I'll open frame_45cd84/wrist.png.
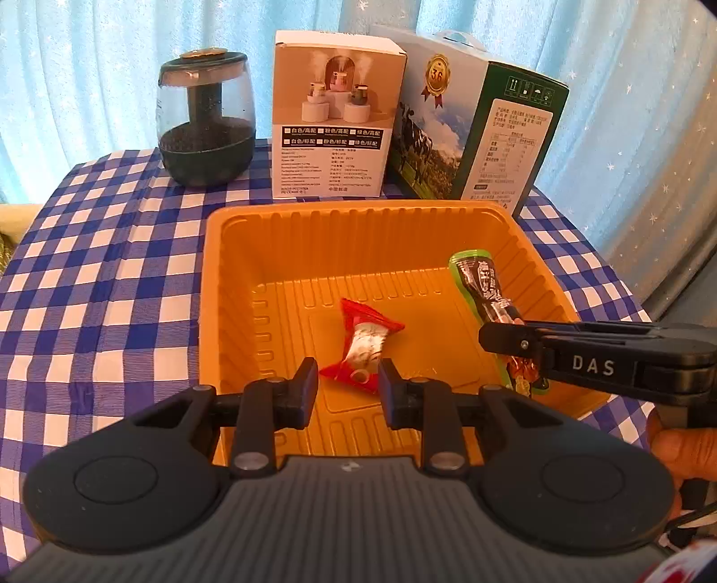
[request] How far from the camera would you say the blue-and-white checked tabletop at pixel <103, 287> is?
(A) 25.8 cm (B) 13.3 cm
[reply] A
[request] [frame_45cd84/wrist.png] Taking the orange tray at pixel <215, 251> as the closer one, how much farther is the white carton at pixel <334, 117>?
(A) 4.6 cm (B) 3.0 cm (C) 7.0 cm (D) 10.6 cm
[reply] D
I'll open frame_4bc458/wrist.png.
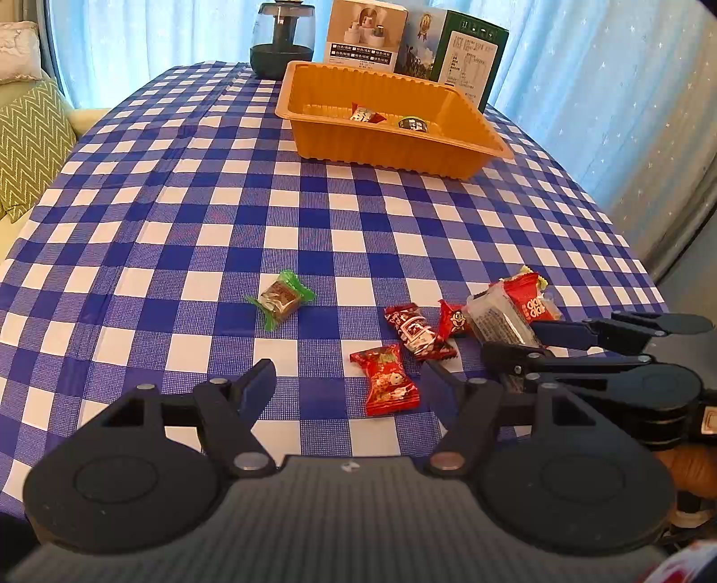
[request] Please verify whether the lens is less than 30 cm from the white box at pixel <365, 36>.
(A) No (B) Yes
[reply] A
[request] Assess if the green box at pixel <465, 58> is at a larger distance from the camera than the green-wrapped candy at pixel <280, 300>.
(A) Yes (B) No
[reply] A
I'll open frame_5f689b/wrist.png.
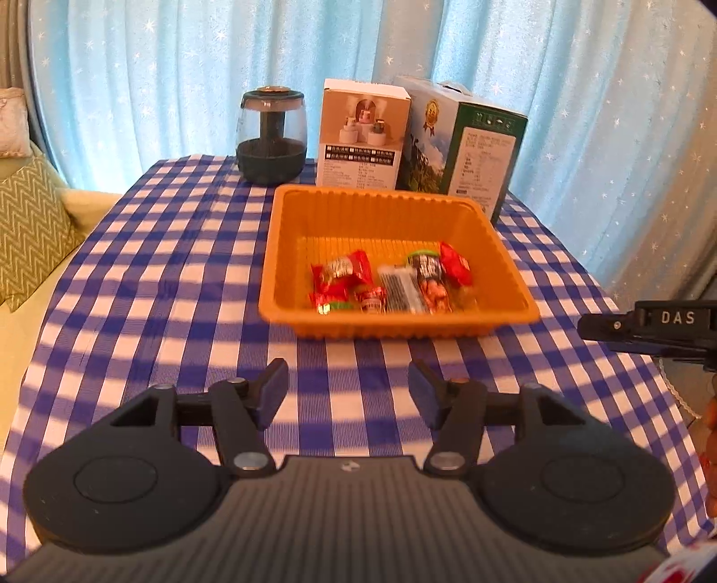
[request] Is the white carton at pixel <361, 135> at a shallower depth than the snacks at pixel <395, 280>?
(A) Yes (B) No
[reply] B
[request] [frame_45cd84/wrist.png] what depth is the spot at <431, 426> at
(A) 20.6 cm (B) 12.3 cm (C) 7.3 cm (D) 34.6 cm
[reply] C
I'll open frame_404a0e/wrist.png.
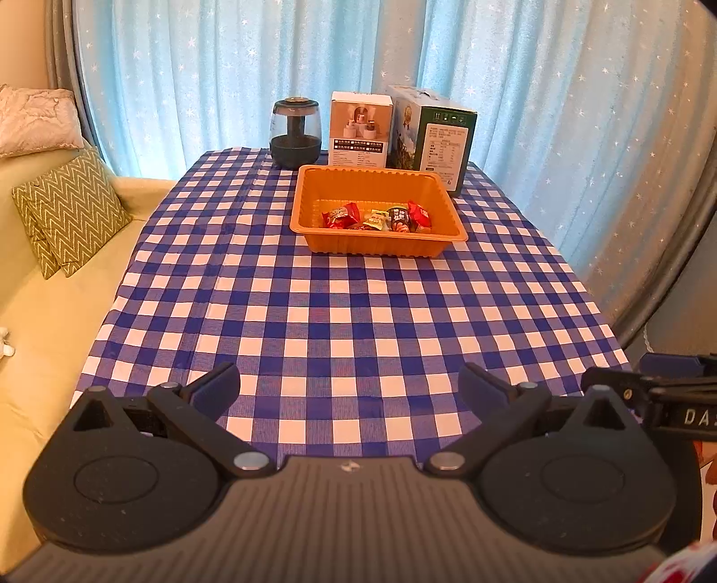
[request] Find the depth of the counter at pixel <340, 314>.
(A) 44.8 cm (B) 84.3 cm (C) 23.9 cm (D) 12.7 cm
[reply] A
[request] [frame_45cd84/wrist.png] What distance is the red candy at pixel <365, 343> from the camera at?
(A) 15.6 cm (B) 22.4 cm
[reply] B
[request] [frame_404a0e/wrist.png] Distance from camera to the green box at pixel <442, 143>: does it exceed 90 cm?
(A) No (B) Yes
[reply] A
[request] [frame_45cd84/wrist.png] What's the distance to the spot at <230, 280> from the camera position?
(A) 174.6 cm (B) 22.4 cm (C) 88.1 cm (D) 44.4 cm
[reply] B
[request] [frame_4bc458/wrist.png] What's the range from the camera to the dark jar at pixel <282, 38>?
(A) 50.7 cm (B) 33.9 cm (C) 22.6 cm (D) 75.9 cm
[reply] A
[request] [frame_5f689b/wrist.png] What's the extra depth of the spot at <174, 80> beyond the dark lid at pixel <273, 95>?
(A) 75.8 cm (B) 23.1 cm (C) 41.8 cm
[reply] B
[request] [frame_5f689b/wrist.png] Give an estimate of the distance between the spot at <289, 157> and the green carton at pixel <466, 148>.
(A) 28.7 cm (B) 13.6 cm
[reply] A
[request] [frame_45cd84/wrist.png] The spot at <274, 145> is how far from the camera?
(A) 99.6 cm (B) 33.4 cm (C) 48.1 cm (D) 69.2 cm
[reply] B
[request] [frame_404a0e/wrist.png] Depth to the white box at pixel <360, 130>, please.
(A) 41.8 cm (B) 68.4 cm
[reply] B
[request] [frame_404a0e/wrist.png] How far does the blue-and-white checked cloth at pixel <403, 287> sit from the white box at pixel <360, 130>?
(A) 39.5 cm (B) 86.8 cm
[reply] A
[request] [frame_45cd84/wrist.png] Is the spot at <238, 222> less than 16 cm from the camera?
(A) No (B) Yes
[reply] A
